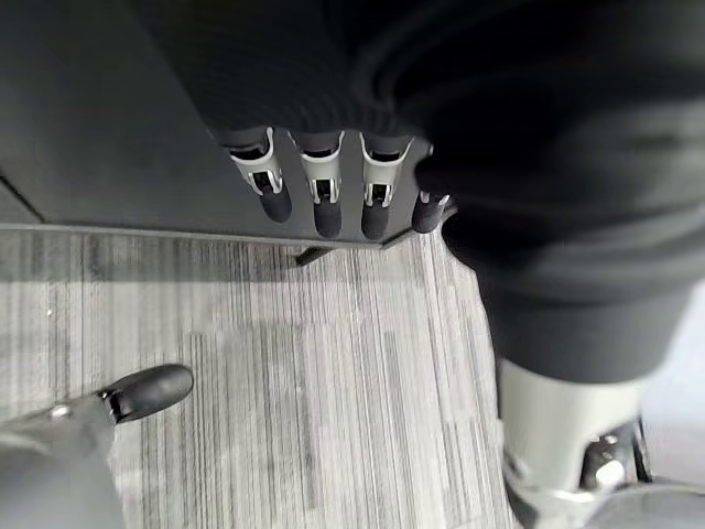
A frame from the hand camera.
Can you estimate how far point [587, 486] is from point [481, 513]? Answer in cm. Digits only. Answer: 87.8
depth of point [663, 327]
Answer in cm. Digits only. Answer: 6.6
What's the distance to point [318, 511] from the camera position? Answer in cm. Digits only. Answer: 62.9
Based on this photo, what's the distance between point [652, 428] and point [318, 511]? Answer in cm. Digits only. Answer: 110.7
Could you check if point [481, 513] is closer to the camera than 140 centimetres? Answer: Yes
